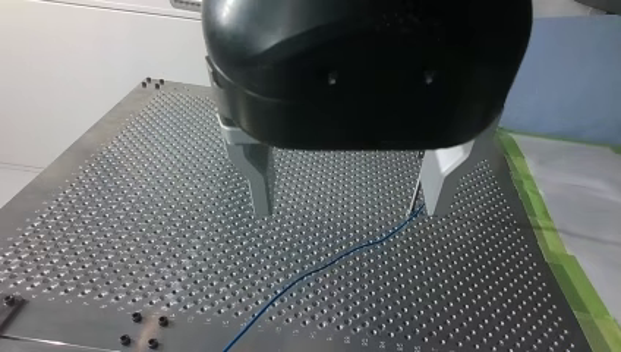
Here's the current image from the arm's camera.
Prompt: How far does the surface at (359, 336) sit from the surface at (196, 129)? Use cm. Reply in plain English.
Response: Measured point to point, the surface at (196, 129) and the surface at (359, 336) are 54.2cm apart.

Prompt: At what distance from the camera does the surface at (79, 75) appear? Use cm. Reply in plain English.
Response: Relative to the camera, the surface at (79, 75) sits at a depth of 156.8cm.

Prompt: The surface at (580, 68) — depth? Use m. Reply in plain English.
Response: The distance between the lens and the surface at (580, 68) is 1.231m.

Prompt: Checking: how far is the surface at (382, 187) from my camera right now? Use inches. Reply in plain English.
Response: The depth of the surface at (382, 187) is 30.6in.

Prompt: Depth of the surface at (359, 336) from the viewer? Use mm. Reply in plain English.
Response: From where the picture was taken, the surface at (359, 336) is about 510mm away.

